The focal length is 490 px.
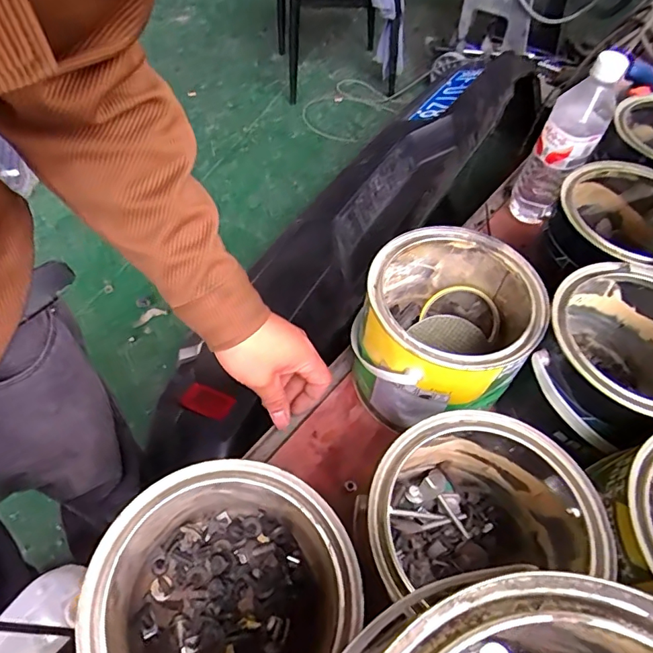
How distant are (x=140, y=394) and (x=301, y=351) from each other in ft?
3.342

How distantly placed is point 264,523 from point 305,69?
2216 mm

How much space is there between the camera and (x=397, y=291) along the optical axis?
21.93 inches

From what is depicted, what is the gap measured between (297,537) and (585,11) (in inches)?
82.98

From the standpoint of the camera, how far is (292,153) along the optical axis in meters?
1.936

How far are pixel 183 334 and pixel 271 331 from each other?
1030mm

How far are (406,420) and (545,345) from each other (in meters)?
0.148

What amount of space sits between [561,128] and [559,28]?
1788 mm

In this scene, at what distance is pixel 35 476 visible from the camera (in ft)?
2.134

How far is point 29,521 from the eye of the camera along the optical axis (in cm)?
108.8

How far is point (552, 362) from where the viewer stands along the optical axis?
1.402 feet

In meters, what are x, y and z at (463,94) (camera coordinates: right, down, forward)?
(0.377, -0.640, 1.355)

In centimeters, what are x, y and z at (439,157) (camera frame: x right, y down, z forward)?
(29.5, -44.1, 128.2)

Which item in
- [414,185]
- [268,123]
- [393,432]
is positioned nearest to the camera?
[393,432]

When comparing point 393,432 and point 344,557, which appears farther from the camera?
point 393,432

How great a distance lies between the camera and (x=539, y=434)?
1.196 feet

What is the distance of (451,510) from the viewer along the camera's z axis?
452 mm

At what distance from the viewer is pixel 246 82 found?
218.0 cm

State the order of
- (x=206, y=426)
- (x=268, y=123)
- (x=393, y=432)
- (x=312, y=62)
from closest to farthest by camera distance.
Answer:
1. (x=393, y=432)
2. (x=206, y=426)
3. (x=268, y=123)
4. (x=312, y=62)

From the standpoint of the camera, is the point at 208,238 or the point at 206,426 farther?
the point at 206,426

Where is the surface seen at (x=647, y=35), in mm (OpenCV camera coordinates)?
(563, -510, 859)

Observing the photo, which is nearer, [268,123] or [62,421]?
[62,421]

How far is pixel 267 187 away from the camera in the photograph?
1867 millimetres
